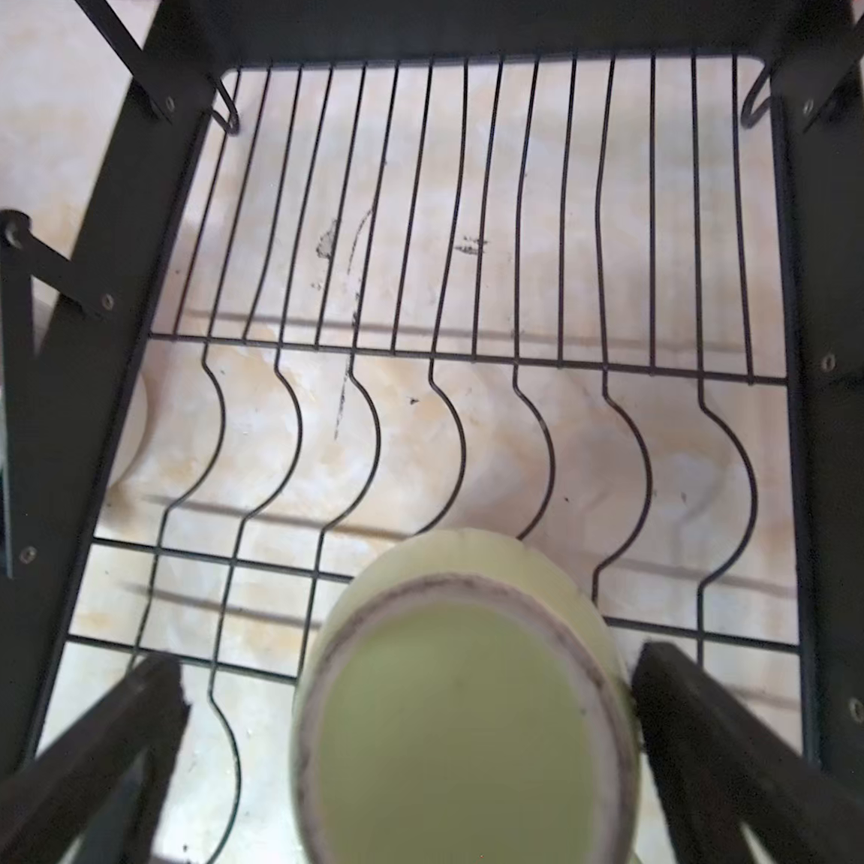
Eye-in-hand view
Input: how to center the jaws on the black dish rack near [840, 430]? left or right, up or down, how much
No need to be exact.
Output: 144 mm right and 6 mm up.
Input: distance camera the black dish rack near [840, 430]
No need to be exact.
Output: Approximately 168 mm.
